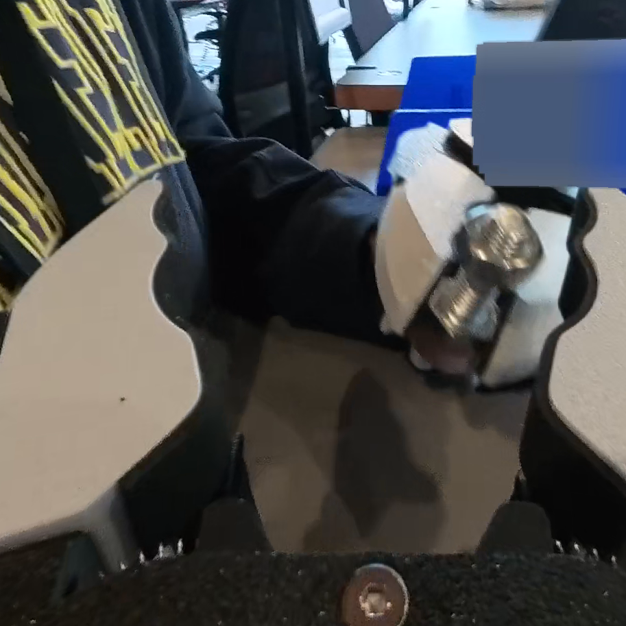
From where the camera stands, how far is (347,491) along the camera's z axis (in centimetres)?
23.0

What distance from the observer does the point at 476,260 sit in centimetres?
11.5

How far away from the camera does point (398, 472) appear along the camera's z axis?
0.768ft

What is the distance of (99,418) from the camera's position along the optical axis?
0.07 meters

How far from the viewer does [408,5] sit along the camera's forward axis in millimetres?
1377

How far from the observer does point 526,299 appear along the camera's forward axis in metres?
0.14

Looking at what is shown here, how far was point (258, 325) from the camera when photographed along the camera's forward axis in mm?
327

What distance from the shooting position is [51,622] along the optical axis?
0.06m
